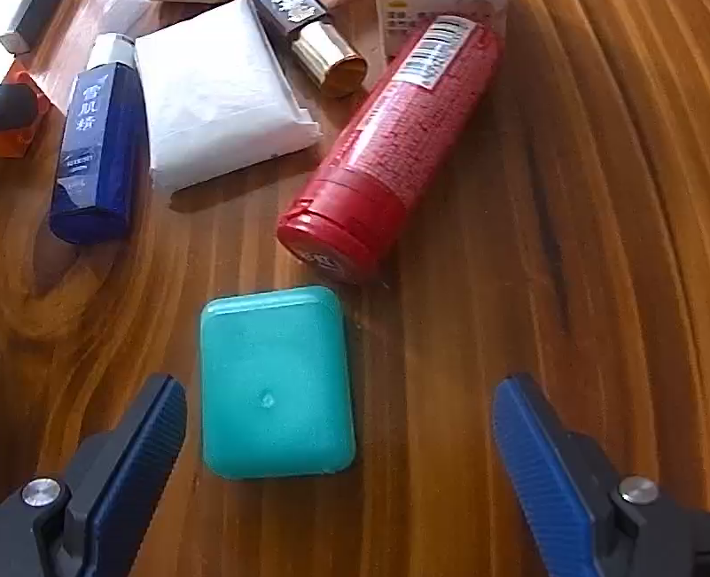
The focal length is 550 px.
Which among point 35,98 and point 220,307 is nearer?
point 220,307

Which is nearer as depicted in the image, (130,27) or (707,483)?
(707,483)

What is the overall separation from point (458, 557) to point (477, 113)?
0.140m

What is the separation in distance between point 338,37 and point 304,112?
31 millimetres

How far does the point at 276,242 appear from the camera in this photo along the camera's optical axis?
0.170 meters

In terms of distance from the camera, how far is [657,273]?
15.0cm

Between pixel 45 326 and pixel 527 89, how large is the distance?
0.626ft

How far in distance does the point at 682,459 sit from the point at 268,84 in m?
0.175

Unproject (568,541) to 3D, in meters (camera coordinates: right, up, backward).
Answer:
(0.034, -0.041, -0.077)

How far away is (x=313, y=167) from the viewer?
0.178m

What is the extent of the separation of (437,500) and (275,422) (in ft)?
0.157

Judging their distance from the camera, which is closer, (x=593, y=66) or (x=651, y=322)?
(x=651, y=322)

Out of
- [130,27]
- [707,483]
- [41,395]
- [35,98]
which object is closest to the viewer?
[707,483]

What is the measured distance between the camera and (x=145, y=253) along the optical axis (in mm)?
174

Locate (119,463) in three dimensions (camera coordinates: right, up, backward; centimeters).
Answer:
(-4.0, -3.1, -8.5)

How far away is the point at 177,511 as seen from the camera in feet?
0.473

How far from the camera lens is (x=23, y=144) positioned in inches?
7.65

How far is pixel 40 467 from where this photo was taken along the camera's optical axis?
15.3 cm

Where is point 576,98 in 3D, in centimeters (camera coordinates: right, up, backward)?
(8.0, 6.6, -17.5)

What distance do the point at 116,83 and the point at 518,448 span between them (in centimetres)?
17.8

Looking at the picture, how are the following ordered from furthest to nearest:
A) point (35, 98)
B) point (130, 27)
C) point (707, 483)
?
1. point (130, 27)
2. point (35, 98)
3. point (707, 483)

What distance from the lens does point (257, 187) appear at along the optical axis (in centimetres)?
17.8

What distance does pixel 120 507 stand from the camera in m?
0.080
